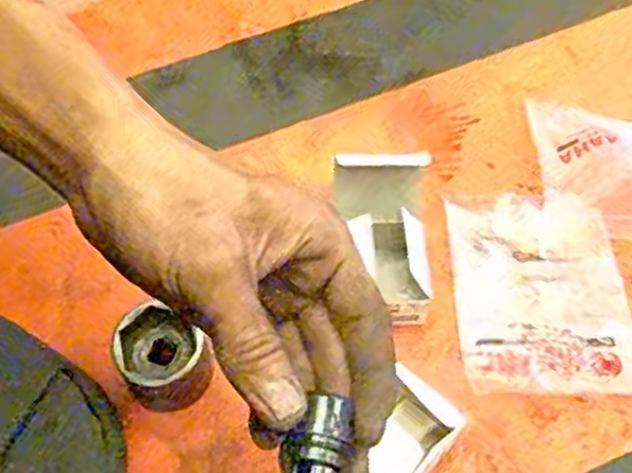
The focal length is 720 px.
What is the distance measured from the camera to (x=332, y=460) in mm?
232

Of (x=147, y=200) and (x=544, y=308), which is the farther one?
(x=544, y=308)

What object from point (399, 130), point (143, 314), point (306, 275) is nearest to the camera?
point (306, 275)

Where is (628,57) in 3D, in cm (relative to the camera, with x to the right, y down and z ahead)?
(24.1, -13.9, 57.5)

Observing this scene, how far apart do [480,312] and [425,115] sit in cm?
16.9

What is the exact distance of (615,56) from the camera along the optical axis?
0.575 metres

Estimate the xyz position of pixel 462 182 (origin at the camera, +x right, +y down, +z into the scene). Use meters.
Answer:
(0.104, -0.038, 0.520)

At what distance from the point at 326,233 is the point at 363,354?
45 mm

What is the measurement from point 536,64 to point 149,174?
42.2 centimetres

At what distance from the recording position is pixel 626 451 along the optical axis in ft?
1.380

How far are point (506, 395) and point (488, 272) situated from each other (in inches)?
3.30

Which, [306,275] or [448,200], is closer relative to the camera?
[306,275]

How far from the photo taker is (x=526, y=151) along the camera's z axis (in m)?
0.531

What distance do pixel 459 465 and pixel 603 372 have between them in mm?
105

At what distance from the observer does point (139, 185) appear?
0.240 m

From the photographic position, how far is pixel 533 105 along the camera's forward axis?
1.812 feet

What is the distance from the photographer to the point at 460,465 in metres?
0.418

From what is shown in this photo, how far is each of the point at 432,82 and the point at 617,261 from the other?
0.196 m

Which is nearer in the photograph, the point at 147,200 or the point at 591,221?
the point at 147,200

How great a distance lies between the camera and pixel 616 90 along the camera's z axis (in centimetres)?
55.7

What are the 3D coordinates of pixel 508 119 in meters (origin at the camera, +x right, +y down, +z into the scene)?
(0.143, -0.087, 0.548)

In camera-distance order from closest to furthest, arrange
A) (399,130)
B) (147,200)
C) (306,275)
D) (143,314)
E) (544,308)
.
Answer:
(147,200), (306,275), (143,314), (544,308), (399,130)

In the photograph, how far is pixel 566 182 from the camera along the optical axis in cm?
51.3
